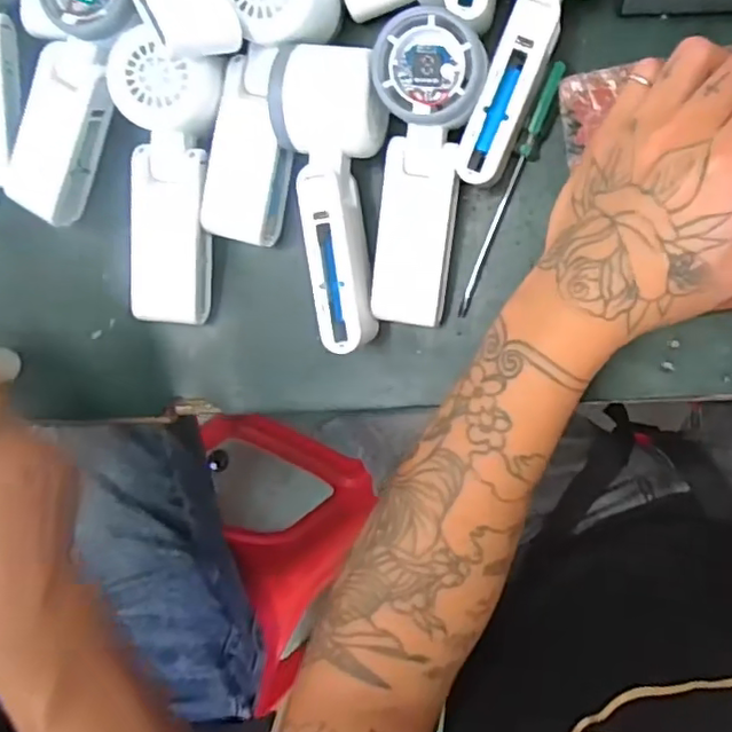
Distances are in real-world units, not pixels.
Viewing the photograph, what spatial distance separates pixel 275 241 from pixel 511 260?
0.143 metres

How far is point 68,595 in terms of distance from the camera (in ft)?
1.300

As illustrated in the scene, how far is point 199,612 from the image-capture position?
2.000 feet

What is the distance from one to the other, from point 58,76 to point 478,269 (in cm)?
26.9

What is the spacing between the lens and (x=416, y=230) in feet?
1.202

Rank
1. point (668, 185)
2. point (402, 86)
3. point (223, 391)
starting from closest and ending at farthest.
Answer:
point (668, 185) < point (402, 86) < point (223, 391)

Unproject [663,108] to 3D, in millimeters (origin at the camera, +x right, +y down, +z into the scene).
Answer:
(131, -113, 270)

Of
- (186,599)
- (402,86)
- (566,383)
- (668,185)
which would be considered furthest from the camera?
(186,599)

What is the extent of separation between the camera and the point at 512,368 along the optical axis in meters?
0.310

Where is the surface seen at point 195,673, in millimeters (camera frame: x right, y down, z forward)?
(-138, 254, 617)

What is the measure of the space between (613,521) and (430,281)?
0.859 feet

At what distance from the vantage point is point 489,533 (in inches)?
13.23

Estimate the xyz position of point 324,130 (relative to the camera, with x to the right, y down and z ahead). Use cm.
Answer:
(-2.1, -12.8, 35.8)

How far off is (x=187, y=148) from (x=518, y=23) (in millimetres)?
197

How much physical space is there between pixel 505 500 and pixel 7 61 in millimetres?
394

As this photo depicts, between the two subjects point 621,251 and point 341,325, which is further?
point 341,325

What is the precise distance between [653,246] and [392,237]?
15.2 cm

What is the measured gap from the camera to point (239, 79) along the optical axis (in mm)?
379

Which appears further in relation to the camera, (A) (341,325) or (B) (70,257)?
(B) (70,257)

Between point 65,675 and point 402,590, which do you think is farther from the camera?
point 65,675

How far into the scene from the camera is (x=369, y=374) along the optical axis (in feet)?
1.352

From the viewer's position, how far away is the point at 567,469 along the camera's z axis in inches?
20.96

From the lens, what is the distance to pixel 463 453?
0.326m
